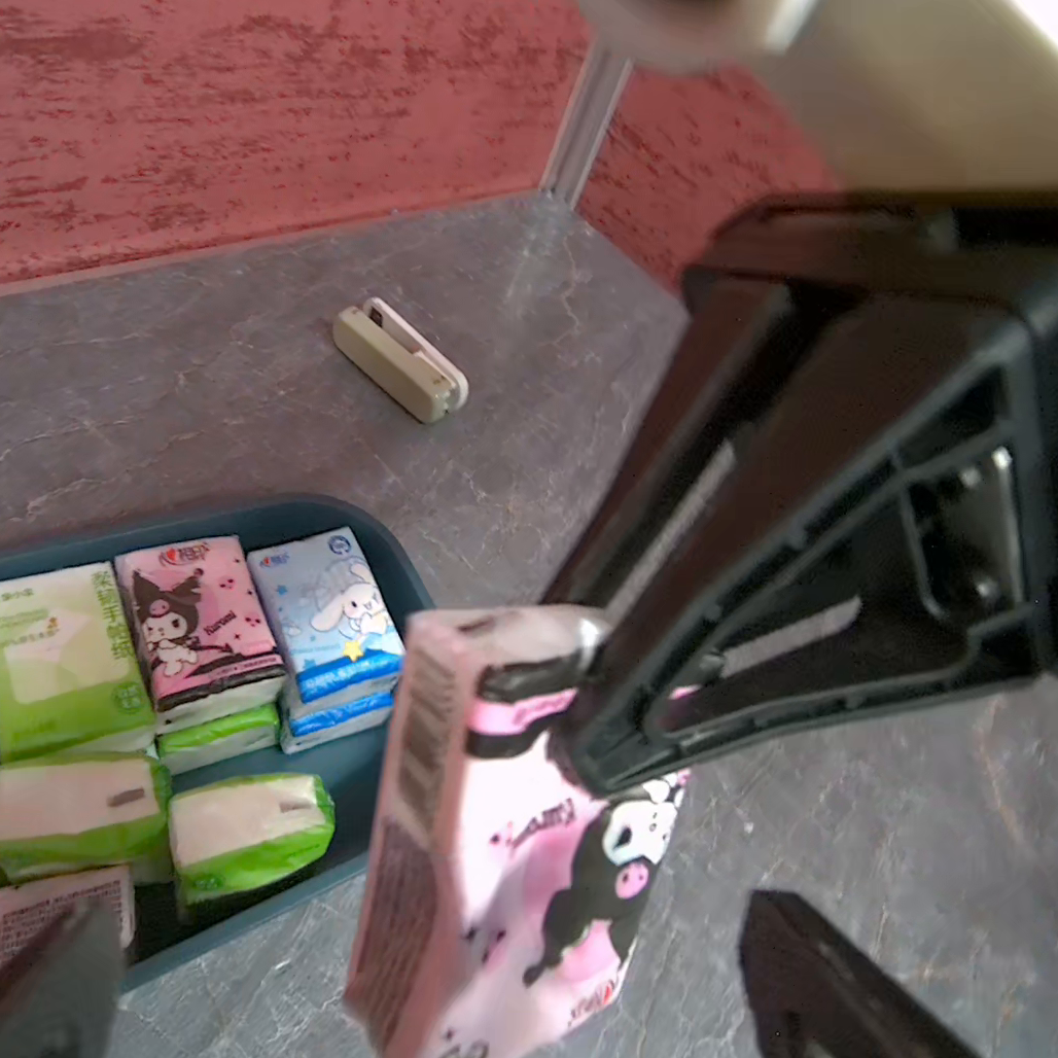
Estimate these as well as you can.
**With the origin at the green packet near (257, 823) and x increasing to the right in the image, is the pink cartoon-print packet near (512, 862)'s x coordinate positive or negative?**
Positive.

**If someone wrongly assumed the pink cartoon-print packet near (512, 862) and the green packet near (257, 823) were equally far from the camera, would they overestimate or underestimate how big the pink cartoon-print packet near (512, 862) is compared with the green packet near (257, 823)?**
Overestimate.

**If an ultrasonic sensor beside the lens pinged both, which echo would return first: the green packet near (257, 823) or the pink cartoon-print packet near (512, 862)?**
The pink cartoon-print packet.

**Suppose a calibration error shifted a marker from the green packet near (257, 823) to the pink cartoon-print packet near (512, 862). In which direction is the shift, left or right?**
Right.

